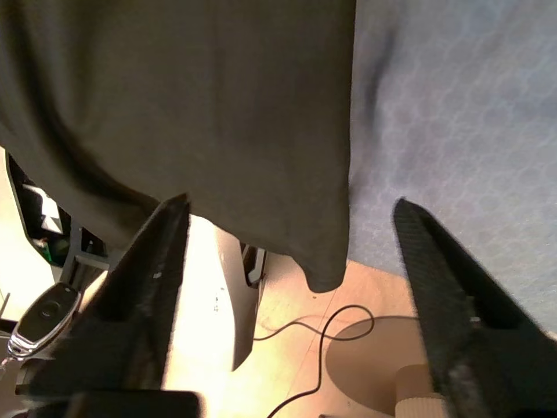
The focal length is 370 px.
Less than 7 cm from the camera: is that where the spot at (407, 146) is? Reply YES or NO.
NO
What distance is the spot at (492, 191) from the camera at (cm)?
13.5
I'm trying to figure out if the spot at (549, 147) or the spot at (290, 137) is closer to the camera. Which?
spot at (549, 147)
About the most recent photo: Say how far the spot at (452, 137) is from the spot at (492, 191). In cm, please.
2.7
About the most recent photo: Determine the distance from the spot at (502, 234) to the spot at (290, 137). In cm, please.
9.0
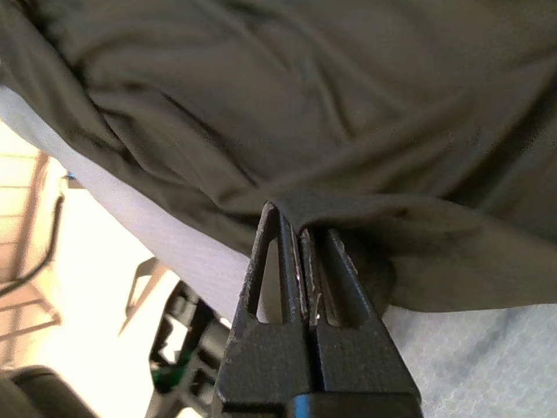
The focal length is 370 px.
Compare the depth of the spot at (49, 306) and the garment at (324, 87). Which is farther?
spot at (49, 306)
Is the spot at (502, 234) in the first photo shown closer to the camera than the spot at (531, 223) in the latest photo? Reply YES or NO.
YES
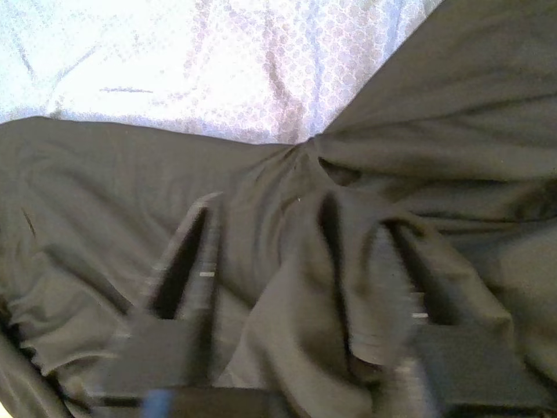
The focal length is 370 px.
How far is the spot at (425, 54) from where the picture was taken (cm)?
20.8
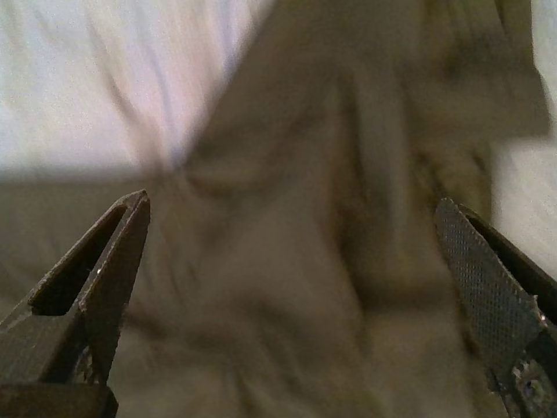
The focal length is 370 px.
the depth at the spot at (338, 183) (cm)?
20.7
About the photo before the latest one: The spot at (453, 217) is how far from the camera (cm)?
19.6
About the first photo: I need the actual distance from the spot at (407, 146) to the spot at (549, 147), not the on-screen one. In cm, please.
4.3
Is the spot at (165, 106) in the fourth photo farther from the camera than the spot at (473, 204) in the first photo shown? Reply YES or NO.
YES
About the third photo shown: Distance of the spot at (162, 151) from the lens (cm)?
29.5
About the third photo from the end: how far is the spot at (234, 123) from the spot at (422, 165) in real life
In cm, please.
13.3
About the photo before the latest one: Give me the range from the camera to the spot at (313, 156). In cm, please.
23.0
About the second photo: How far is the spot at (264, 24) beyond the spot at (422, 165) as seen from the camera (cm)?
4.7
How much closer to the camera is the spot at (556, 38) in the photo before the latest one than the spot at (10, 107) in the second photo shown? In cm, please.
24.4
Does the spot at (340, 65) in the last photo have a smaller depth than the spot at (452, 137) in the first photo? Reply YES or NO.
NO
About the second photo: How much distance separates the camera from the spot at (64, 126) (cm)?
33.7
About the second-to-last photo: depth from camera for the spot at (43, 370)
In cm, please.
36.8
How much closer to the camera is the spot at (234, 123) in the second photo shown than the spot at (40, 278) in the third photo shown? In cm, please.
10.3
